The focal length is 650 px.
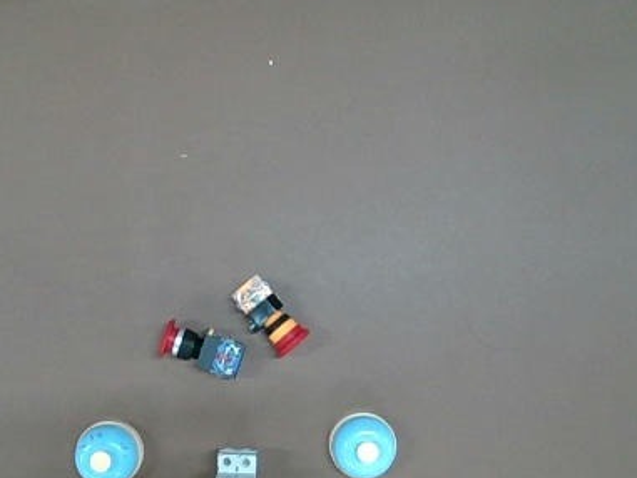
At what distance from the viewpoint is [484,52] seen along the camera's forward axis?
677 millimetres

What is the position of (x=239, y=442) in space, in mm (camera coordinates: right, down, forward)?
(-76, 198, 614)

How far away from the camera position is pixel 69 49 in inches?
25.45

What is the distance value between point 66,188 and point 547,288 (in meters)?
0.485

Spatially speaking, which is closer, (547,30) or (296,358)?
(296,358)

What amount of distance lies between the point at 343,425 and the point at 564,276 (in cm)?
26.2

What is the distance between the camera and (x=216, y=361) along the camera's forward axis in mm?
593

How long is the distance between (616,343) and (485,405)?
141 mm

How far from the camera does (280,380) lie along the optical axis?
62.4cm

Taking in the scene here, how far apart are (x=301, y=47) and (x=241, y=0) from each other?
77mm

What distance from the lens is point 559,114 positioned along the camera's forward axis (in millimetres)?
675

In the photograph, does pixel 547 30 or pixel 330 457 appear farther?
pixel 547 30

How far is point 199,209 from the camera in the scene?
2.090 feet

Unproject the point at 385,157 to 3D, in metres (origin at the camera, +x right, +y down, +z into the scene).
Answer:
(0.065, -0.079, 0.657)

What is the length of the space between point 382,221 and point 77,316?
0.314m

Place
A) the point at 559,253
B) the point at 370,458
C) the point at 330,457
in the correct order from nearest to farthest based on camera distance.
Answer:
the point at 370,458 → the point at 330,457 → the point at 559,253

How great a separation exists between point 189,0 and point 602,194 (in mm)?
453

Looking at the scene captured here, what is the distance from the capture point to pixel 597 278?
0.658 m

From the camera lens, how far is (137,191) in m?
0.635

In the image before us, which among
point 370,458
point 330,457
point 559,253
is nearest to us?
point 370,458

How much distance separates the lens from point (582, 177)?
66.9cm

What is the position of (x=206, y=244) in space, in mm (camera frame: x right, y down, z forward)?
(-111, 6, 633)

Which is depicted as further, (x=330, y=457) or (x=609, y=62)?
(x=609, y=62)
